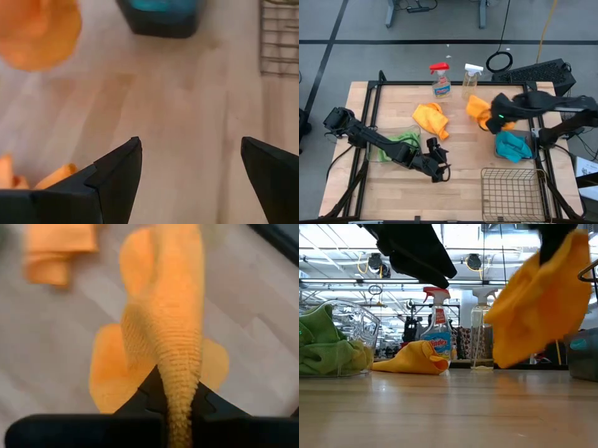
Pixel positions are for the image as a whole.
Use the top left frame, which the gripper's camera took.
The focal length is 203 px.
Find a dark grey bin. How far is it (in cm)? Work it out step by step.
Position in the image: (158, 24)
Opposite edges: (125, 19), (199, 19)
Apparent size = 199 - 125 = 74 px
True size ≈ 12.0 cm
Distance = focal length × true size / apparent size = 203 × 12.0 / 74 = 32.9 cm
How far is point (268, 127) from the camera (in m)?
0.243
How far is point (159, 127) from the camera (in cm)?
26.3
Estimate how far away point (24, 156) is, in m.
0.269
